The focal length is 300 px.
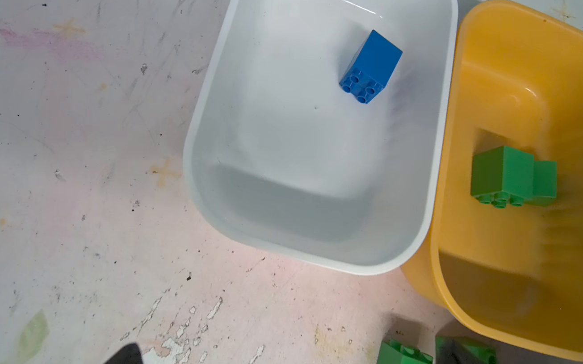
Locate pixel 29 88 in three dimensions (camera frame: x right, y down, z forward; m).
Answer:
(-0.198, -0.067, 0.225)

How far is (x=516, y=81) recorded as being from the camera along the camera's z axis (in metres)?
0.300

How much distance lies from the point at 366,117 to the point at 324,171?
0.203 ft

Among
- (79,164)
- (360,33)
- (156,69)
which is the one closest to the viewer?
(79,164)

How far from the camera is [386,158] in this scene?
0.259m

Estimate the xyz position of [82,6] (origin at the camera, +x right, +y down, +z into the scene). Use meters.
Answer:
(-0.170, -0.134, 0.242)

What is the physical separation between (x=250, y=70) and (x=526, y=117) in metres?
0.275

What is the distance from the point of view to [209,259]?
229 mm

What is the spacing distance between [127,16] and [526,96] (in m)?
0.382

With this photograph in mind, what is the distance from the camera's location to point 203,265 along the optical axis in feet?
0.746

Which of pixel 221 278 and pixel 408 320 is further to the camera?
pixel 408 320

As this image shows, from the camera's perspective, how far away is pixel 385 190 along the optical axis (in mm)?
247

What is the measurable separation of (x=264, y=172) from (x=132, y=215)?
10.3 centimetres

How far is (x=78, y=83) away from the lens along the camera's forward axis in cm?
23.2

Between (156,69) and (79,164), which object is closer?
(79,164)

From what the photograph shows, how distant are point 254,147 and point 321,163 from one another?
0.189ft

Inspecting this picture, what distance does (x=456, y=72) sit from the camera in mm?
218

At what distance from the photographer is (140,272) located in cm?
21.9

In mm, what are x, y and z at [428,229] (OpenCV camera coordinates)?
(87, 28, 194)

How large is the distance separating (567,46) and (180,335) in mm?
383

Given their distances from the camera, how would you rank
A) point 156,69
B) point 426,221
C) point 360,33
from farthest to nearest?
point 360,33
point 156,69
point 426,221

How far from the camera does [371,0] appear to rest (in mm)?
278

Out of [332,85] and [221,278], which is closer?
[221,278]
